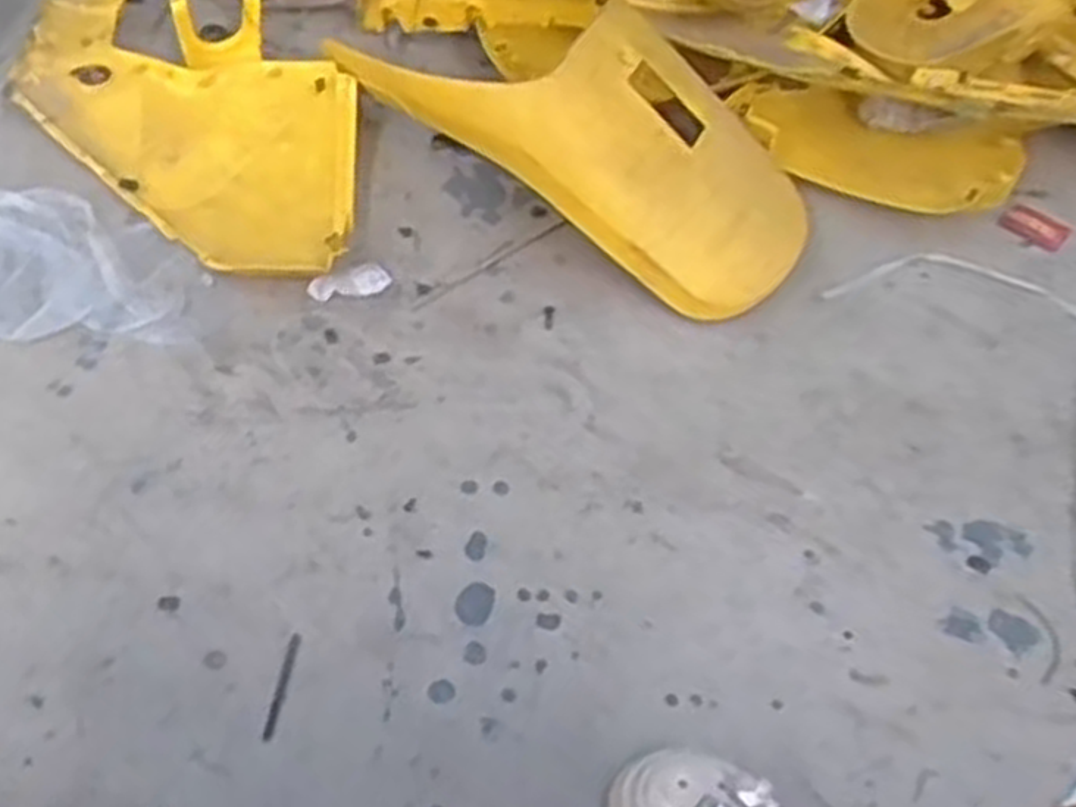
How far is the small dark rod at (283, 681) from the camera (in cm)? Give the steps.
Opposite edges: (297, 633), (265, 742)
Actual size ≈ 9.6 cm
Apparent size = √((297 − 265)² + (742 − 633)²) = 114 px
Focal length ≈ 1140 px
Depth = focal length × actual size / apparent size = 1140 × 9.6 / 114 = 96.0 cm
